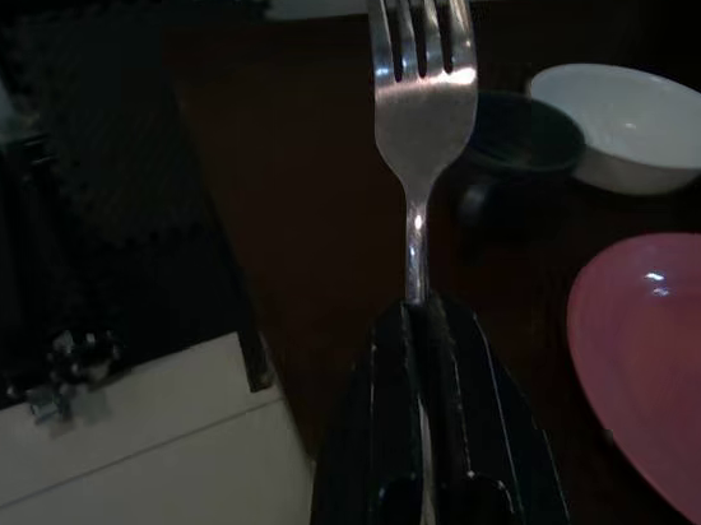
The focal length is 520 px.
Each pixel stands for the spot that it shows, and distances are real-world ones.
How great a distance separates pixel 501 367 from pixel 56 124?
1.157 meters

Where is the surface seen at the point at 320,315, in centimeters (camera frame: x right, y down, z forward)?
(-1.7, 3.1, 30.8)

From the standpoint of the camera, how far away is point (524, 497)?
0.208ft

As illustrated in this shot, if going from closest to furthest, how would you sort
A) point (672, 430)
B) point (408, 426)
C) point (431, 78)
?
point (408, 426) < point (431, 78) < point (672, 430)

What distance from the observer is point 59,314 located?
91.3cm

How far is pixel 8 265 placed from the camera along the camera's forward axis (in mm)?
941

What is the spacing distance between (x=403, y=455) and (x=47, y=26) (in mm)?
1187

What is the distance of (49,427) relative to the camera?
86.7 cm

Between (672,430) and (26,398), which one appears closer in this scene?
(672,430)

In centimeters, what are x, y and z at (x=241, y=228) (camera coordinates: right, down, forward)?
(-7.3, -2.3, 35.7)

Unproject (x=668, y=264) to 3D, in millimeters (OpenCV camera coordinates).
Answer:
(205, 1, 327)

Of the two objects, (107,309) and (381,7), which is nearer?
(381,7)

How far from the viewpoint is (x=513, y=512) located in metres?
0.062

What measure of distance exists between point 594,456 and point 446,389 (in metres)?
0.214

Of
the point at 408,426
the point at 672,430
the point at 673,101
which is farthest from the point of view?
the point at 673,101

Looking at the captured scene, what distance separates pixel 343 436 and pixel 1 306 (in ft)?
3.347

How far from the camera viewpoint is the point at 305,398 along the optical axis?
274 millimetres

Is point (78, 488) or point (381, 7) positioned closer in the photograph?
point (381, 7)

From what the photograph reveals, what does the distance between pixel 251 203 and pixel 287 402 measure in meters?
0.156

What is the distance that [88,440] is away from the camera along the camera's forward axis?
33.68 inches

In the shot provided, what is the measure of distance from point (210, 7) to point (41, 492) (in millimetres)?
927

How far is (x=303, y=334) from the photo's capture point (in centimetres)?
29.9

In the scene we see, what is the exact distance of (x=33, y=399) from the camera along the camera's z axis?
85.0 centimetres
